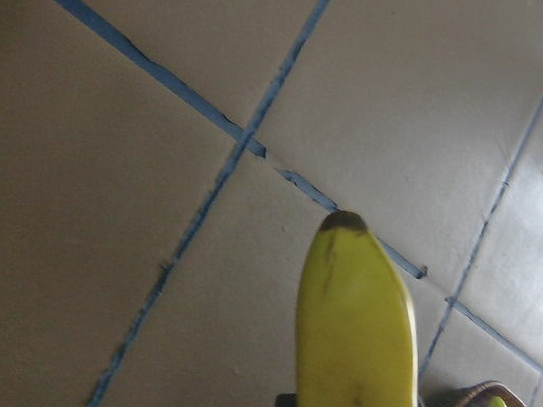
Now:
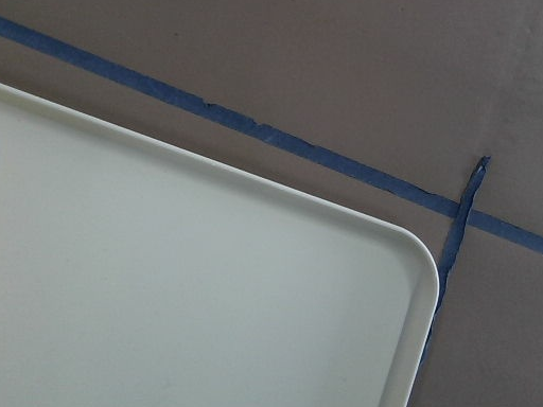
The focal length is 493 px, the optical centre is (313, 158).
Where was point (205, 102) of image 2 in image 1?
out of view
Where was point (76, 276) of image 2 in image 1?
out of view
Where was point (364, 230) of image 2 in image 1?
out of view
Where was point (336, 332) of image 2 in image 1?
out of view
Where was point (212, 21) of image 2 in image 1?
out of view
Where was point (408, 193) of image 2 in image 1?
out of view
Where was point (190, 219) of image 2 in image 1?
out of view
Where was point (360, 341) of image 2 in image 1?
out of view
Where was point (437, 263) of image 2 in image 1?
out of view
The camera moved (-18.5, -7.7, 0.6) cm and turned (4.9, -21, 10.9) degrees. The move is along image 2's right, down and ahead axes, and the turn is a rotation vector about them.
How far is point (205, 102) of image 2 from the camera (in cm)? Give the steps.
Same point in image 1: out of view, so can't triangulate
Estimated depth ≈ 28.1 cm
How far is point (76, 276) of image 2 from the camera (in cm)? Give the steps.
Same point in image 1: out of view, so can't triangulate
Estimated depth ≈ 26.0 cm
